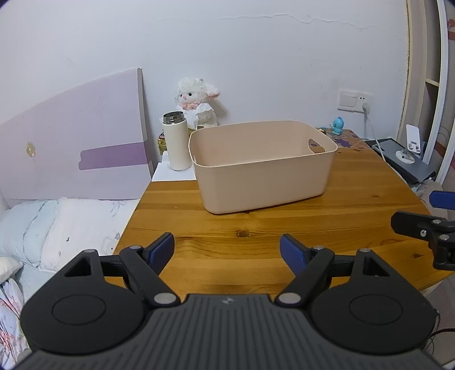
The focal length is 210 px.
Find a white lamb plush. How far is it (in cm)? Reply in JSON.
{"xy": [196, 102], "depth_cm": 67.5}
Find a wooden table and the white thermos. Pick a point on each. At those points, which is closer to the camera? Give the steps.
Wooden table: at (256, 245), depth ≈ 35.3 cm
White thermos: at (176, 142), depth ≈ 52.8 cm
Depths: 35.3 < 52.8
Answer: wooden table
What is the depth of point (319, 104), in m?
0.763
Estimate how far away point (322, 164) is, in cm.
37.8
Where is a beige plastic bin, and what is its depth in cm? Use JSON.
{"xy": [264, 182], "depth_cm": 37.5}
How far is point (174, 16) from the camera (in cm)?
58.0
